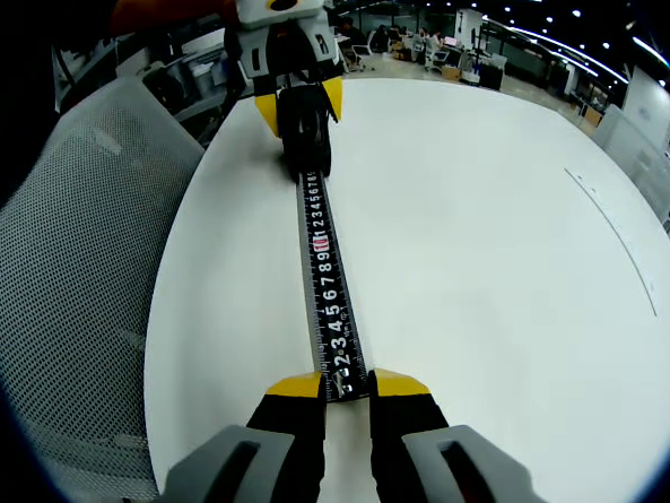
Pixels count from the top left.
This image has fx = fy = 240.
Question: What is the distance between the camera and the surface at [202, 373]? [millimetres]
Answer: 127

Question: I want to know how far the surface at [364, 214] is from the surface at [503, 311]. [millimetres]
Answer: 136

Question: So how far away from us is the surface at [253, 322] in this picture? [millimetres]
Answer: 149

